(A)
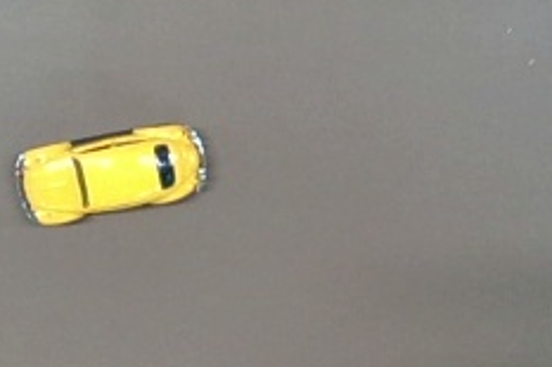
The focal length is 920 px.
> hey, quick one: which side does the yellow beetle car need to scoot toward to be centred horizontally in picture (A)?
Right
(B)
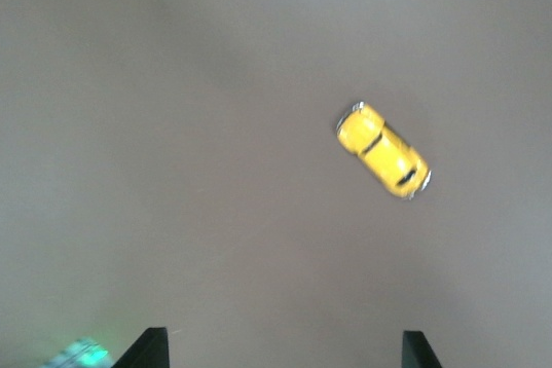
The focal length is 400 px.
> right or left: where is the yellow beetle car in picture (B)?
Right
